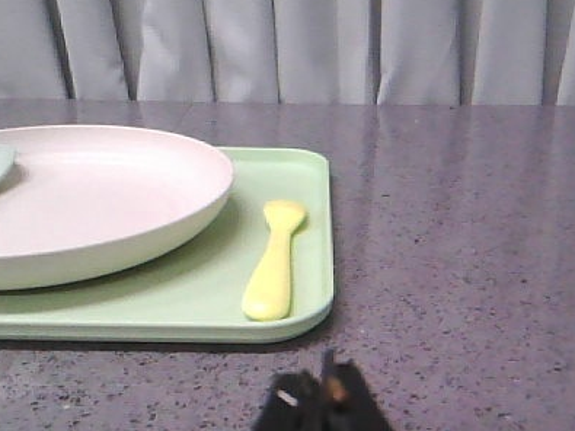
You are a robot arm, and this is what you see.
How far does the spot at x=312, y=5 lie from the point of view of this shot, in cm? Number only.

69.3

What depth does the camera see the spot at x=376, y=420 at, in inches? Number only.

3.7

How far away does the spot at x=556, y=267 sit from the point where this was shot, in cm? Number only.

38.0

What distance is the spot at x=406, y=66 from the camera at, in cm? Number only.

71.1

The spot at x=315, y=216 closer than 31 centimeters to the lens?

no

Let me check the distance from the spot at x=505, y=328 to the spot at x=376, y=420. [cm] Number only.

24.4

